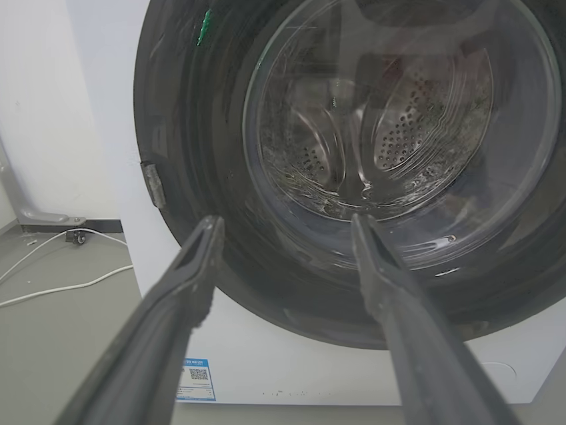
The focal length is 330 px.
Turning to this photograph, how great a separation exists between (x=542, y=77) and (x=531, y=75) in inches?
0.41

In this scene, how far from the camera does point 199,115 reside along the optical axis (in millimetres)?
311

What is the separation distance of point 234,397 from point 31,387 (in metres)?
0.42

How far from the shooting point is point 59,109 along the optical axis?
919 millimetres

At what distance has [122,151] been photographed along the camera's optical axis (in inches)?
13.60

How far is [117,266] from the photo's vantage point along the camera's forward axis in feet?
3.15

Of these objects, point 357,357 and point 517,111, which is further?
point 357,357

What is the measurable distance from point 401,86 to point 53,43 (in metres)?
0.92

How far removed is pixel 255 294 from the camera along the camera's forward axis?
0.39m

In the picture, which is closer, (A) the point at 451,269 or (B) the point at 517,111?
(B) the point at 517,111

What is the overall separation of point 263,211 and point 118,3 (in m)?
0.24

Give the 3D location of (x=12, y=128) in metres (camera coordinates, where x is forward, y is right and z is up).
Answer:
(0.951, -0.792, 0.246)

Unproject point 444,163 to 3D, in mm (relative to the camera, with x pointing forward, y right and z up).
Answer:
(391, 196, 59)

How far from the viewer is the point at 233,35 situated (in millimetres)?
280

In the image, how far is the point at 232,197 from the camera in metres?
0.36

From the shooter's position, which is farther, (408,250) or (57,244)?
(57,244)

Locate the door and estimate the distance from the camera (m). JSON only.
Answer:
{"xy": [403, 99], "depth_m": 0.358}

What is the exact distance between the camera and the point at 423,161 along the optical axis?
394mm
